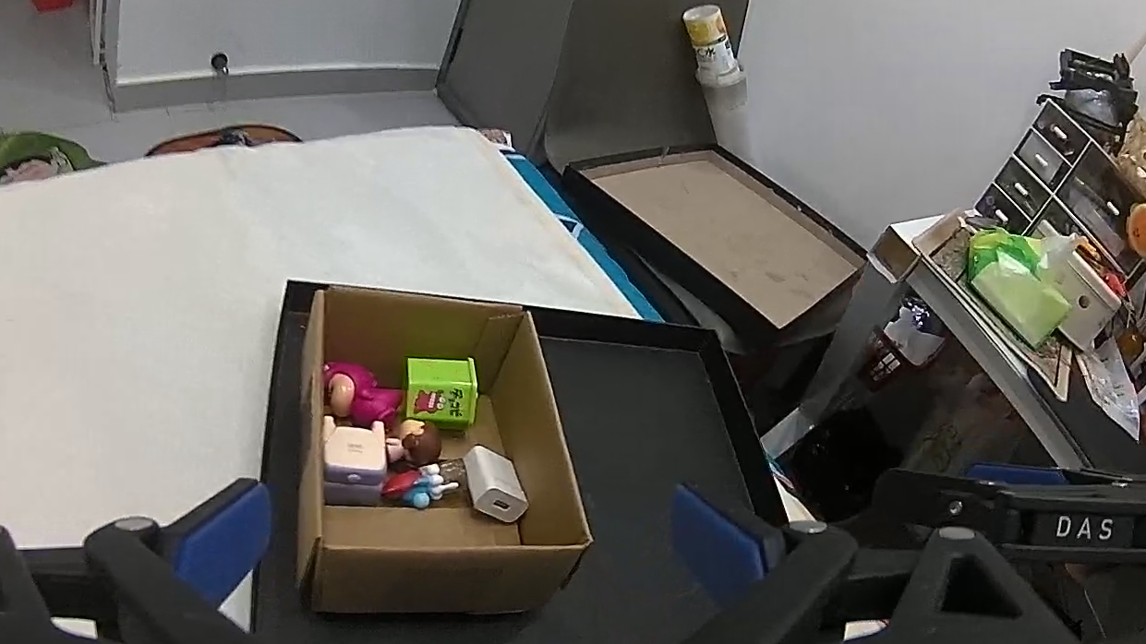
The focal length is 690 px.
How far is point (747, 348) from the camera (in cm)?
75.8
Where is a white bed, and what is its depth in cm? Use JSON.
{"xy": [18, 336], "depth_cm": 48.0}
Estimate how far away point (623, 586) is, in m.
0.480
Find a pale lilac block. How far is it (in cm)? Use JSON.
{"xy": [355, 461], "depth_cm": 43.9}
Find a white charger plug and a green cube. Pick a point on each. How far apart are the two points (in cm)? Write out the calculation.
White charger plug: pixel (496, 494), depth: about 45.6 cm
Green cube: pixel (443, 389), depth: about 49.7 cm
Difference across the image: about 7.7 cm
Depth difference = 49.7 - 45.6 = 4.1 cm
Total distance = sqrt(difference across the image^2 + depth difference^2) = sqrt(7.7^2 + 4.1^2) = 8.7 cm
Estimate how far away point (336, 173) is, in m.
0.749
